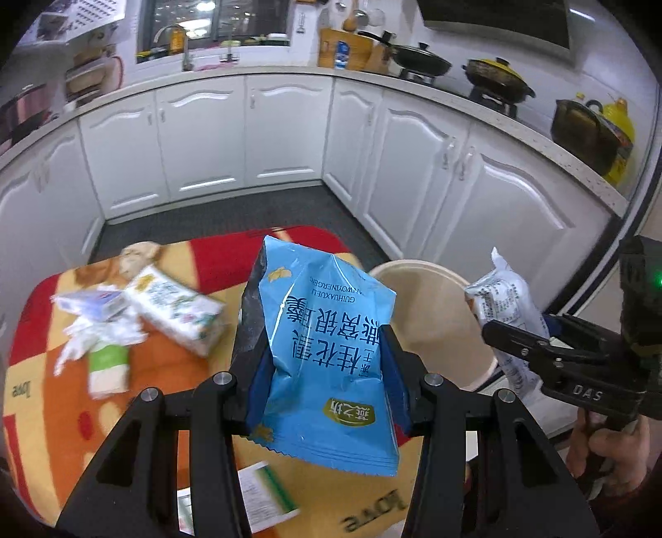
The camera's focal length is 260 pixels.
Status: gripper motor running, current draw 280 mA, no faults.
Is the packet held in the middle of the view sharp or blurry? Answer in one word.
Sharp
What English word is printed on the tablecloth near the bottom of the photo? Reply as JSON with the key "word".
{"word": "love"}
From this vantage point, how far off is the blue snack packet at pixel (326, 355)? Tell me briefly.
Somewhere near 0.103 metres.
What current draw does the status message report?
280 mA
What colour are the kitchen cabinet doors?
The cabinet doors are white.
